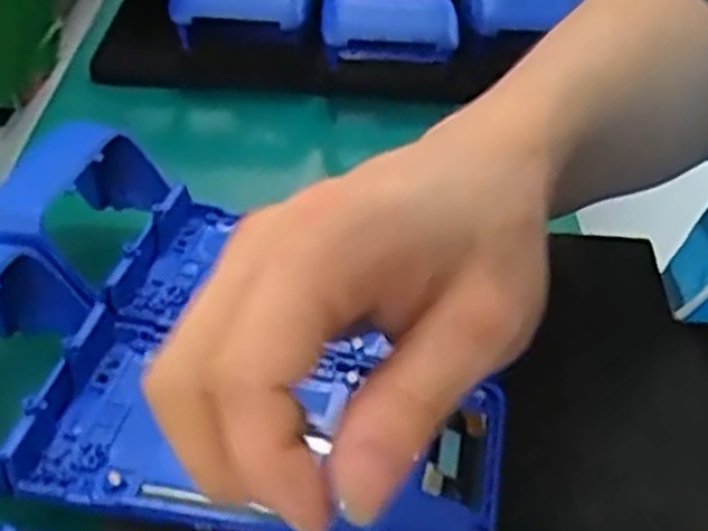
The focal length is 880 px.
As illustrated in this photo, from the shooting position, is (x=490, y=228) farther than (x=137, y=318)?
No

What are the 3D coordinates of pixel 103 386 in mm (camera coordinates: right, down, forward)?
(-95, 46, 348)

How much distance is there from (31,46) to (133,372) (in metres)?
0.28

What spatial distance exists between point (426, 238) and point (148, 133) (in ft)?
1.14

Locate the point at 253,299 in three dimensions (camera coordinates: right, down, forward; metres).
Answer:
(-0.023, 0.008, 0.207)

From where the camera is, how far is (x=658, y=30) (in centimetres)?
33.0

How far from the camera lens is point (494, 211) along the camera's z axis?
0.23 m

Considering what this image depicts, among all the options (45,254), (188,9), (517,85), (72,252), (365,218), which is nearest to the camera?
(365,218)

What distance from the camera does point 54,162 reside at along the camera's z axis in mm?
387

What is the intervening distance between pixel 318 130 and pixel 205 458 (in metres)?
0.35

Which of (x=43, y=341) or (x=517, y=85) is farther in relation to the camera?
(x=43, y=341)

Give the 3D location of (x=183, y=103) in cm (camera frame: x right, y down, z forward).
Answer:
(-10.3, -9.9, 54.5)

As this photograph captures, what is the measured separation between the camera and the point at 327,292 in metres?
0.20

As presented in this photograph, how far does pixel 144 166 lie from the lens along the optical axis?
16.97 inches

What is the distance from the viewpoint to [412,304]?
8.79 inches

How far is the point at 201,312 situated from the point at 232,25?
1.145ft

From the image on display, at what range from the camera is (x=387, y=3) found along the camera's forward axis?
1.722ft

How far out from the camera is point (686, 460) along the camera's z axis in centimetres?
36.0

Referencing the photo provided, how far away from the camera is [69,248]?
437 mm

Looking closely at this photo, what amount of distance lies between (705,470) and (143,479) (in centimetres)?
22.3

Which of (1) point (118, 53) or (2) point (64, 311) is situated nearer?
(2) point (64, 311)

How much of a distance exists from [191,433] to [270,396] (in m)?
0.03

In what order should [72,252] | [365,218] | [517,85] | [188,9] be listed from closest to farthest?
[365,218] → [517,85] → [72,252] → [188,9]
